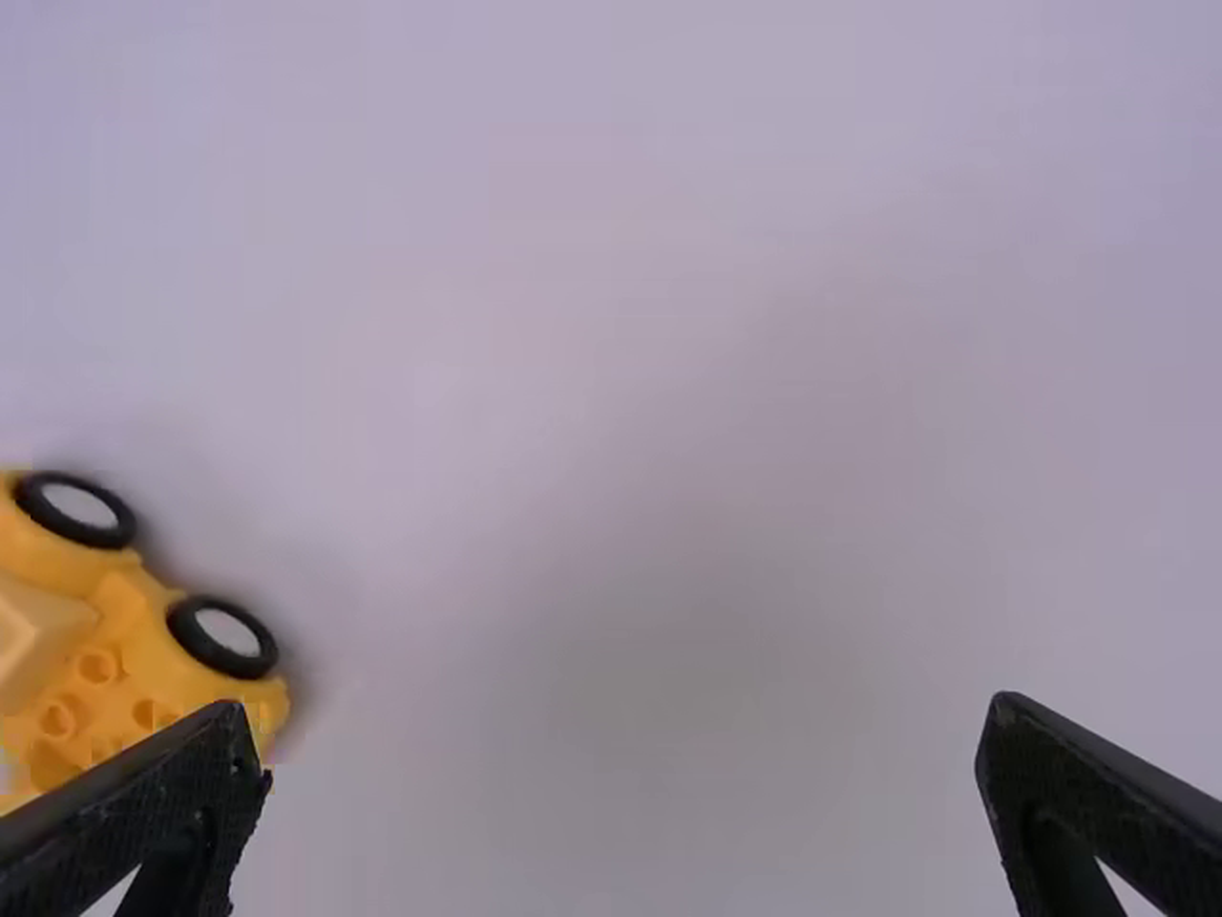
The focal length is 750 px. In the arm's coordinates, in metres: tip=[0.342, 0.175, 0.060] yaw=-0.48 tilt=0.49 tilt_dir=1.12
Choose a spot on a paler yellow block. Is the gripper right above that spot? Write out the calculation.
Paler yellow block: pixel (29, 652)
Spot straight below the gripper: (627, 619)
Gap right in the image: about -0.126 m
Gap up in the image: about 0.000 m
Image right, in the arm's axes = (cos(yaw), sin(yaw)) = (cos(-0.48), sin(-0.48)) = (0.887, -0.462)
Image up, in the arm's axes = (-sin(yaw), cos(yaw)) = (0.462, 0.887)
Move = gap right * image right + gap up * image up = -0.126 * (0.887, -0.462) + 0.000 * (0.462, 0.887) = (-0.112, 0.058) m
Goal = tip + move = (0.342, 0.175) + (-0.112, 0.058) = (0.230, 0.233) m
Length of the move = sqrt((-0.112)^2 + 0.058^2) = 0.126 m
Lined up (within 0.02 m)? 0.126 >= 0.02, so no
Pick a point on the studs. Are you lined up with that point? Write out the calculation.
Studs: pixel (98, 663)
Spot straight below the gripper: (627, 619)
Gap right in the image: about -0.123 m
Gap up in the image: about -0.006 m
Image right, in the arm's axes = (cos(yaw), sin(yaw)) = (cos(-0.48), sin(-0.48)) = (0.887, -0.462)
Image up, in the arm's axes = (-sin(yaw), cos(yaw)) = (0.462, 0.887)
Move = gap right * image right + gap up * image up = -0.123 * (0.887, -0.462) + (-0.006) * (0.462, 0.887) = (-0.112, 0.052) m
Goal = tip + move = (0.342, 0.175) + (-0.112, 0.052) = (0.230, 0.227) m
Length of the move = sqrt((-0.112)^2 + 0.052^2) = 0.123 m
Lined up (within 0.02 m)? 0.123 >= 0.02, so no
